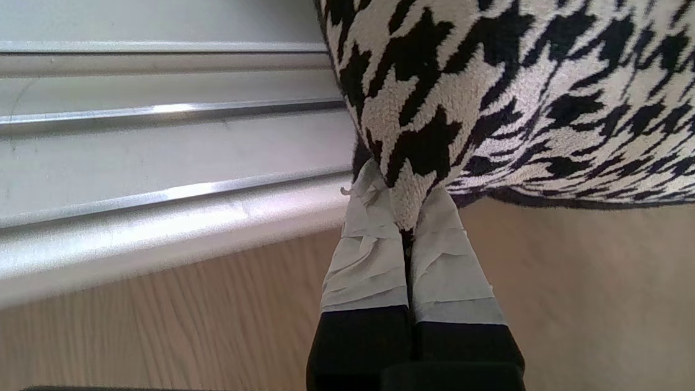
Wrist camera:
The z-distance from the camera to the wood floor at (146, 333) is 27.1 centimeters.
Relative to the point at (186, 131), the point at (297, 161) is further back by 3.3 centimeters.
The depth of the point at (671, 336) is 72.0 centimeters.
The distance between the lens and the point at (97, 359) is 25.8 centimeters.
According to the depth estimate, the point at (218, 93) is 21.5 centimeters from the camera.
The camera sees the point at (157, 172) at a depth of 20.6 centimeters.
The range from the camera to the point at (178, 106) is 20.6 centimeters.
